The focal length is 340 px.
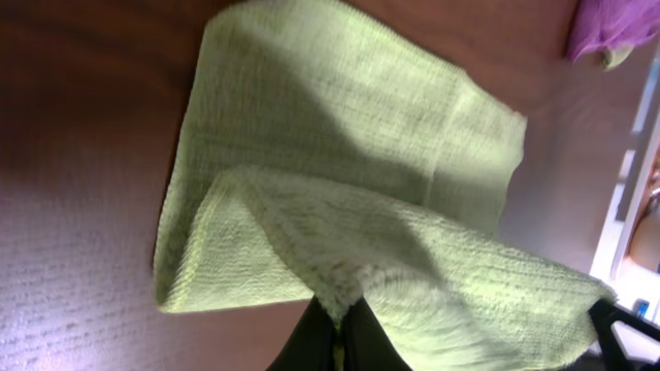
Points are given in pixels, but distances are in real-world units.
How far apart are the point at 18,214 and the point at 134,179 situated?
1.28 inches

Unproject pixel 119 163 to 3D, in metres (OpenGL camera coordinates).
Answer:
(-0.073, 0.008, -0.113)

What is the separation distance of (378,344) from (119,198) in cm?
10.2

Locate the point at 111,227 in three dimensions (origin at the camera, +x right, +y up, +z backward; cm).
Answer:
(-7.8, -1.4, -11.7)

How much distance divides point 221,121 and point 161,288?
70 millimetres

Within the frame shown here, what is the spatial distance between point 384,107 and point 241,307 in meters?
0.13

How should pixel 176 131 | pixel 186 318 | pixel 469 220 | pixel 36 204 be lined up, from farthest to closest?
pixel 469 220, pixel 186 318, pixel 176 131, pixel 36 204

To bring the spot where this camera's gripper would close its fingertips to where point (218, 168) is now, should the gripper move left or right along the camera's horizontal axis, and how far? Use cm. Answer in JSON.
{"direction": "left", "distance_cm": 4.5}

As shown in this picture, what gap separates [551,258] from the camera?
0.50 meters

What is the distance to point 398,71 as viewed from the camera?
0.620 feet

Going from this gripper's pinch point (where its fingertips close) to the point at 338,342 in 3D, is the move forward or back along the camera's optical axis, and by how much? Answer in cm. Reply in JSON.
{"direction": "back", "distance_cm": 2.9}

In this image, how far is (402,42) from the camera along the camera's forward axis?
18.5cm

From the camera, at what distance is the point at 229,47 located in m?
0.13

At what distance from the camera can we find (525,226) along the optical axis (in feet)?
1.28

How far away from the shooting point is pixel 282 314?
0.585 feet

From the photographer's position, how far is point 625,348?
9.12 inches

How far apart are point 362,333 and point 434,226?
123mm

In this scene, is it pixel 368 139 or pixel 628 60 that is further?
pixel 628 60

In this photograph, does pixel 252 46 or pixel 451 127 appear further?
pixel 451 127

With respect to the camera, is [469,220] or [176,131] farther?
[469,220]

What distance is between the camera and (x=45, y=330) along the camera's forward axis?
112mm

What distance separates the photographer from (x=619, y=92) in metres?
0.53

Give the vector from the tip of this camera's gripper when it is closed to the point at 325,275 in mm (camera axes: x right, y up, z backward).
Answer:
(-1, 11, 12)

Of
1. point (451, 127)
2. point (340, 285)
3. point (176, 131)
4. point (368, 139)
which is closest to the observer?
point (340, 285)

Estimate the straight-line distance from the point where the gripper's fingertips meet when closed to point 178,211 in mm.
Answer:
72

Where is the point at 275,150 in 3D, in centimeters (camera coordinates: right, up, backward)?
(-2.5, 1.6, -15.0)

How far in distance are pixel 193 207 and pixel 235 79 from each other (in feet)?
0.17
